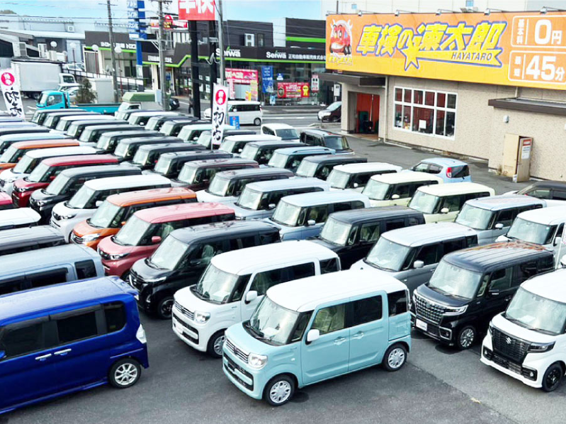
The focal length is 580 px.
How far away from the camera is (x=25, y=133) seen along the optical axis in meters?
29.4

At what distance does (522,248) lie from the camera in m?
12.9

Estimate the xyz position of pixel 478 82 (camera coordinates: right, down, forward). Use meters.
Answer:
(10.12, -6.69, 30.13)

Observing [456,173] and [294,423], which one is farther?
[456,173]

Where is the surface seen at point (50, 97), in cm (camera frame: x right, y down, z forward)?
(-1883, -924, 4708)

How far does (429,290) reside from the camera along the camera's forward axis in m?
12.1

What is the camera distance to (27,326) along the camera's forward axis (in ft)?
30.2

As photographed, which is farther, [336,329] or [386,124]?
[386,124]

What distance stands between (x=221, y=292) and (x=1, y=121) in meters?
27.7

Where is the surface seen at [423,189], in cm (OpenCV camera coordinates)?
(442, -72, 1836)

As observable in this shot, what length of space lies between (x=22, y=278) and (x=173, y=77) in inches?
2398

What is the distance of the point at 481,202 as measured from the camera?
16.7 meters

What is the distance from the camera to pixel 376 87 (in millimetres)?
37878

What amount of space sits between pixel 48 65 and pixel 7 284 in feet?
190

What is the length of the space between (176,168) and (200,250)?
9764 mm

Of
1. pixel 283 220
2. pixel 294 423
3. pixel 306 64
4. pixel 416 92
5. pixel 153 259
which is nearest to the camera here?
pixel 294 423

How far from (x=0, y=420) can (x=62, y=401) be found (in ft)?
3.13

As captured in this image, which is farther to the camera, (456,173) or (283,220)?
(456,173)

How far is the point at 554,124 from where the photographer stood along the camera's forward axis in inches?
1029

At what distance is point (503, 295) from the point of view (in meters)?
11.9

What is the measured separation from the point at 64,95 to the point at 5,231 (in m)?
37.2

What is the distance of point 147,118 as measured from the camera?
36776mm

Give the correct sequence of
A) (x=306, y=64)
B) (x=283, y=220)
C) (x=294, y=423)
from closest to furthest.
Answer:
(x=294, y=423) < (x=283, y=220) < (x=306, y=64)
